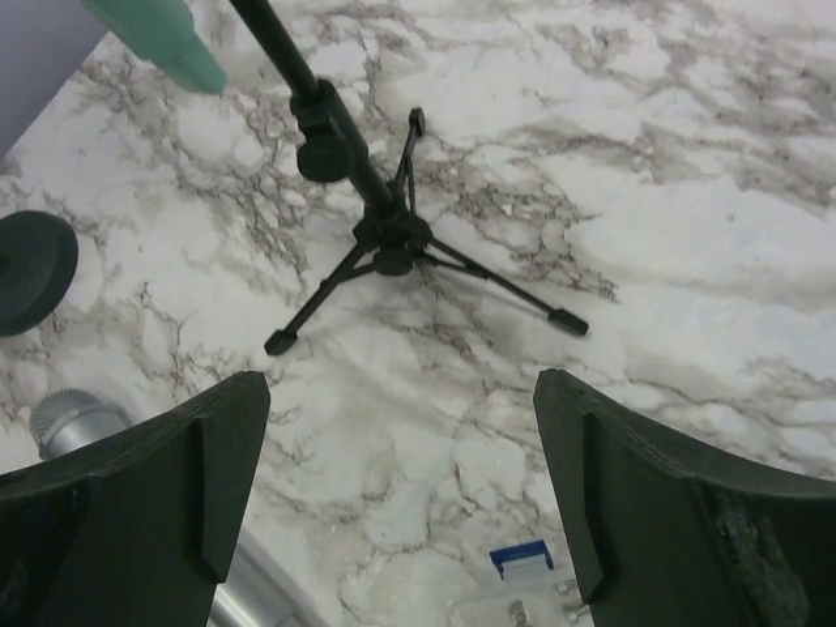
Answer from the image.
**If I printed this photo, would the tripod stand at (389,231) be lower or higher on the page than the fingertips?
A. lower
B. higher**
B. higher

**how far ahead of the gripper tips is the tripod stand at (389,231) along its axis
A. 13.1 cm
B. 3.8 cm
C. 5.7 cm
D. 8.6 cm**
A. 13.1 cm

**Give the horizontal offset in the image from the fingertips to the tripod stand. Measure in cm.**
1.0 cm left

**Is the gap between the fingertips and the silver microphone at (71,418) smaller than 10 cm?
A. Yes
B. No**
B. No

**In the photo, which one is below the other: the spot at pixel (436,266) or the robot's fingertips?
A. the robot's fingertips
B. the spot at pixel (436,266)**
A. the robot's fingertips

